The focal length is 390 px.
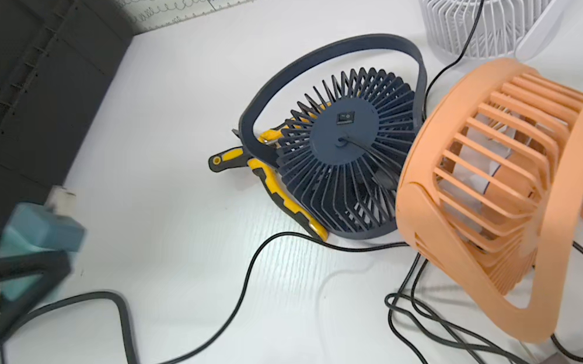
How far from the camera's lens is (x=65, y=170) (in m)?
0.596

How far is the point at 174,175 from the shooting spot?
0.494 metres

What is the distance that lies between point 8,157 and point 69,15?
0.204 m

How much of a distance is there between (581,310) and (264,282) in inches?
9.83

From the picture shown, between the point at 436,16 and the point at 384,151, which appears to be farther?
the point at 436,16

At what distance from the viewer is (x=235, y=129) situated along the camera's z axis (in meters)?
0.482

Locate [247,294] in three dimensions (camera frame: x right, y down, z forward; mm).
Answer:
(-36, 94, 366)

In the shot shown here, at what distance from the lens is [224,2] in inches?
25.44

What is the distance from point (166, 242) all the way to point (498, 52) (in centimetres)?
38.0

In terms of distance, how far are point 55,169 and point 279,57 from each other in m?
0.337

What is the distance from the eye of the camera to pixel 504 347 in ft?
0.815

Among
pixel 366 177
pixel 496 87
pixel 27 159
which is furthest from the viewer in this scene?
pixel 27 159

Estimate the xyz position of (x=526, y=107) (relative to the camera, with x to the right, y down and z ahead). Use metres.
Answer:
(0.121, -0.036, 0.185)

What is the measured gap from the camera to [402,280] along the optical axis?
303 mm

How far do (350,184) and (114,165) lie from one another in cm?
38.1

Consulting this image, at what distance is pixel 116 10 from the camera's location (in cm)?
68.0

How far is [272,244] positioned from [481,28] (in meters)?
0.262

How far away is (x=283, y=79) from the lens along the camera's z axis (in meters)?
0.358

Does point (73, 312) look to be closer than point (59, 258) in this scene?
No

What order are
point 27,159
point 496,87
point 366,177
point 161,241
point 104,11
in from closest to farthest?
point 496,87
point 366,177
point 161,241
point 27,159
point 104,11

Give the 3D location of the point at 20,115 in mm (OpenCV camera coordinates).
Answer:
(-329, -77, 545)

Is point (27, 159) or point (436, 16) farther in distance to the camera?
point (27, 159)

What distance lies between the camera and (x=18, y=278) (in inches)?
9.21
